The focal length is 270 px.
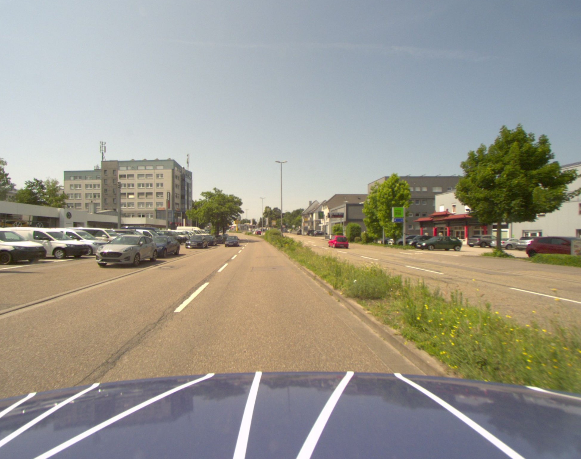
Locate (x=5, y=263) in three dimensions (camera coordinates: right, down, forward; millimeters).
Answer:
(-13209, 1548, 10934)

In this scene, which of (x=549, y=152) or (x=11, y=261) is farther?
(x=549, y=152)

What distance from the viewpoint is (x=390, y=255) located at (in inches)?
921

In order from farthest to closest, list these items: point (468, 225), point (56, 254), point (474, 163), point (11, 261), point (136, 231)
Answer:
point (468, 225) → point (136, 231) → point (474, 163) → point (56, 254) → point (11, 261)

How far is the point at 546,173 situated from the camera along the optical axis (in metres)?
15.6

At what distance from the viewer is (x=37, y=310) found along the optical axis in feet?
18.5

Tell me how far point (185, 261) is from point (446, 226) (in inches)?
1760

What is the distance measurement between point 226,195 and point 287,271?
4242 cm

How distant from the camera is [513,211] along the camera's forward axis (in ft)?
52.9

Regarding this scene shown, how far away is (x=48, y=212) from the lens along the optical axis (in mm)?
27736

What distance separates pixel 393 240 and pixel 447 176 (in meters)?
43.5

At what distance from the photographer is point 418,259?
1972 cm

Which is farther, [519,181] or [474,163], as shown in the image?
[474,163]

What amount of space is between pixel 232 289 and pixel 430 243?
938 inches

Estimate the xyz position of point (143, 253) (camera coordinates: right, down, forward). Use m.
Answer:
(-7.68, 1.26, 13.14)

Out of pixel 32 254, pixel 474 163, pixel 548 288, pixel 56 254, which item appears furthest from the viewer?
pixel 474 163

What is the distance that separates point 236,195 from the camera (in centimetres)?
5126

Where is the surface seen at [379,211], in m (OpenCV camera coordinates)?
(9.66, -1.92, 32.15)

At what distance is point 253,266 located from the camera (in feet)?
44.5

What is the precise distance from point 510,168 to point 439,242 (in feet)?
39.5

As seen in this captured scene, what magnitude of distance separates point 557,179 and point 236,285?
17744 millimetres

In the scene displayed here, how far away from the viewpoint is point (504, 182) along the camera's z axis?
53.7 feet

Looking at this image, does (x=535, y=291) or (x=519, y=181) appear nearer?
(x=535, y=291)
